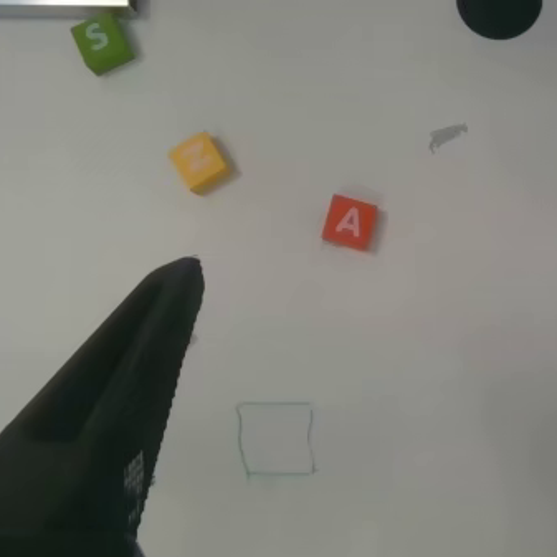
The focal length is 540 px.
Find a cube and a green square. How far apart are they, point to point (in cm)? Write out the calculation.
Cube: at (199, 159), depth ≈ 35.1 cm
Green square: at (106, 50), depth ≈ 35.4 cm
Difference in the image plane ≈ 9.7 cm
Depth difference = 35.4 - 35.1 = 0.3 cm
Distance = sqrt(difference in the image plane^2 + depth difference^2) = sqrt(9.7^2 + 0.3^2) = 9.7 cm
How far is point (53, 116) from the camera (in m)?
0.370
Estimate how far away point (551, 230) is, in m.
0.361
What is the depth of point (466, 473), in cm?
35.6
